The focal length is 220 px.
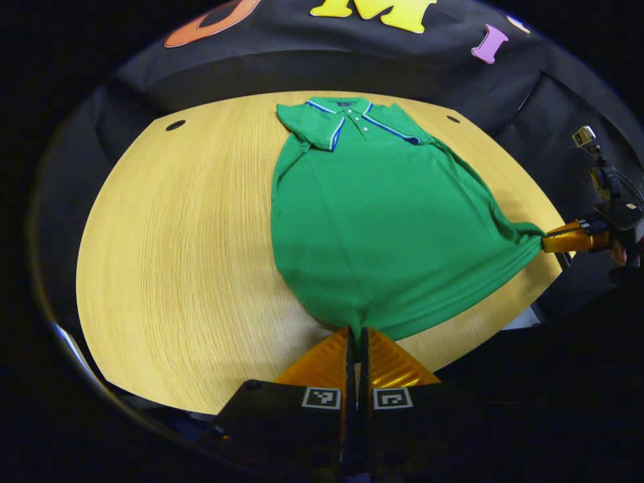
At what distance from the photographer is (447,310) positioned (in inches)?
6.90

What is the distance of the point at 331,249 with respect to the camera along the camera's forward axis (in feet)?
0.690

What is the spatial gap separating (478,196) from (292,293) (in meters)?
0.319

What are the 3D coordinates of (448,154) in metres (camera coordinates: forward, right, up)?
(0.325, 0.231, 0.193)

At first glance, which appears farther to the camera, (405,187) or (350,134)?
(350,134)

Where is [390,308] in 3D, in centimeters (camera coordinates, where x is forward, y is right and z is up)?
(17.5, 5.9, -6.8)

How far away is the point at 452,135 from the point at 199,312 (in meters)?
0.638

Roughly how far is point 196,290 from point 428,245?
0.252 metres

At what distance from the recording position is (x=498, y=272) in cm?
19.4

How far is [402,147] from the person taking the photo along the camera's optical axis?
32.7cm

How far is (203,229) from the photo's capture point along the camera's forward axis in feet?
0.703

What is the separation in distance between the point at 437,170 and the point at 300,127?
0.799 feet

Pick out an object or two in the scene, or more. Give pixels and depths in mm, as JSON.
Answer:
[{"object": "wooden table", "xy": [182, 255], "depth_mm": 197}, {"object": "green shirt", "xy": [377, 221], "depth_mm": 233}]

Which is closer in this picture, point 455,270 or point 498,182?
point 455,270

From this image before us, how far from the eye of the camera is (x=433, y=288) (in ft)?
0.614

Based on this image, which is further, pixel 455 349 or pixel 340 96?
pixel 340 96

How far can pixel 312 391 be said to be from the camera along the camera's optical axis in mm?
66

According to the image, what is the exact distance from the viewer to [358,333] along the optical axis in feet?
0.456
